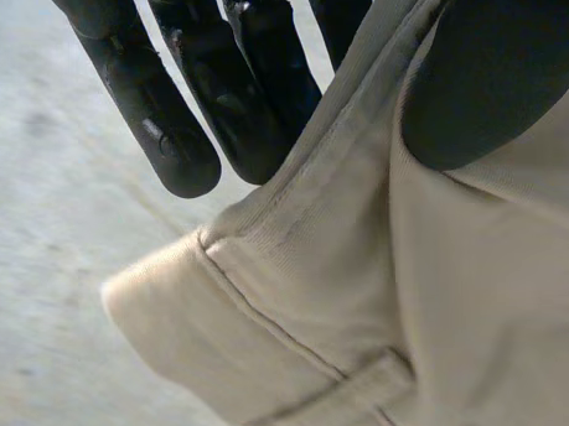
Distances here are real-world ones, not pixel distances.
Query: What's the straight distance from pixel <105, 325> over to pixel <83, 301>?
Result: Around 0.049 m.
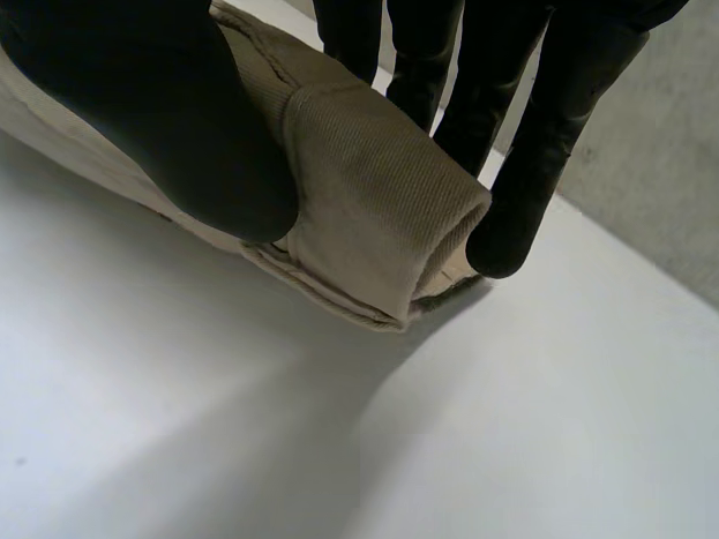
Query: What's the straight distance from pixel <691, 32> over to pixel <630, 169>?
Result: Around 0.176 m.
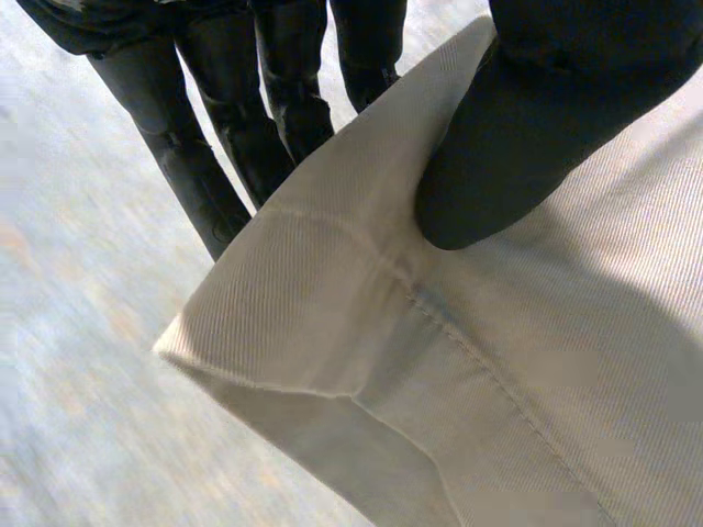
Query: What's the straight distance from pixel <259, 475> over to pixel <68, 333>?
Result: Around 0.269 m.
